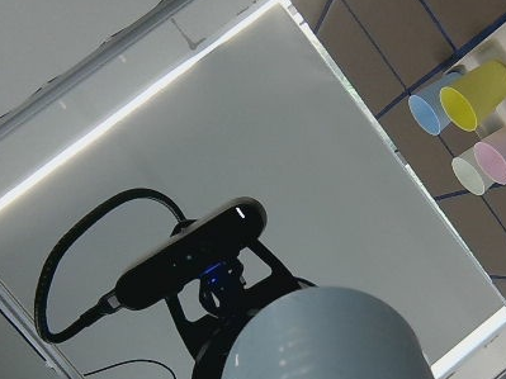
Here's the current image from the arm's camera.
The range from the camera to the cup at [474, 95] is 83.1 cm.
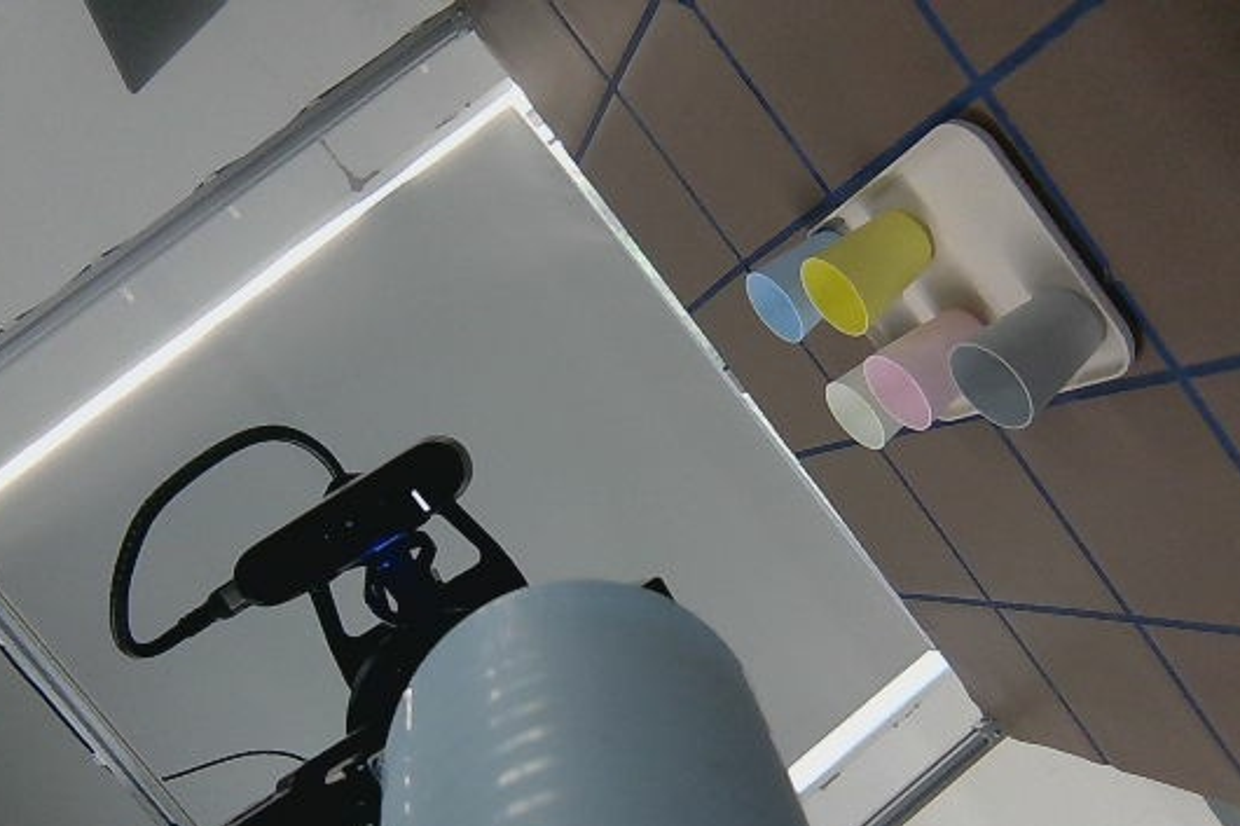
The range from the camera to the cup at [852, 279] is 85.5 cm.
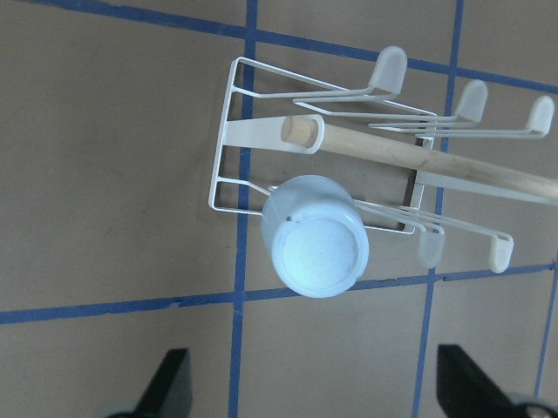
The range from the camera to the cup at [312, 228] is 23.1 cm.
